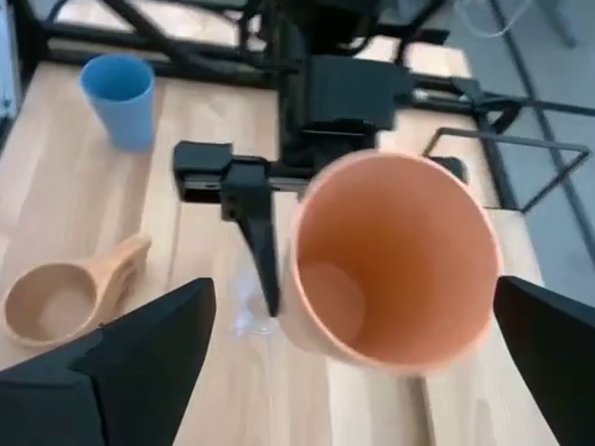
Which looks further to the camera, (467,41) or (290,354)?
(467,41)

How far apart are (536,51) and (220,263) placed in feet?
8.894

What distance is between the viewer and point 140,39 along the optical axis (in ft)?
2.088

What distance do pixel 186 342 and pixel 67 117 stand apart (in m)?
0.594

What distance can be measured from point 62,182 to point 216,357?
0.985 feet

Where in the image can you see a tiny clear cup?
(248, 309)

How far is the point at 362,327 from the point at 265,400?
0.847 ft

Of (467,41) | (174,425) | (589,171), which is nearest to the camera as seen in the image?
(174,425)

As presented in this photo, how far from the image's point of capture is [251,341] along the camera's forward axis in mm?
468

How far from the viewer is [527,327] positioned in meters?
0.089

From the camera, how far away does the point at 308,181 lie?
10.15 inches

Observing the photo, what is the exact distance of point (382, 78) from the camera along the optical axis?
0.204m

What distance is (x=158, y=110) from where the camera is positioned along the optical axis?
23.79 inches

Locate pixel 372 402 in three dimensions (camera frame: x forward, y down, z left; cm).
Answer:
(45.6, 20.7, -8.7)

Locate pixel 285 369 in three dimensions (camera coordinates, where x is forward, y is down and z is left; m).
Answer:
(0.459, 0.169, 0.013)

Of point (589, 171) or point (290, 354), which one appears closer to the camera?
point (290, 354)

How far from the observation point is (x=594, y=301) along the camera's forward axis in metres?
1.601

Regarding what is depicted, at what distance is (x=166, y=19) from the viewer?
69.3 centimetres
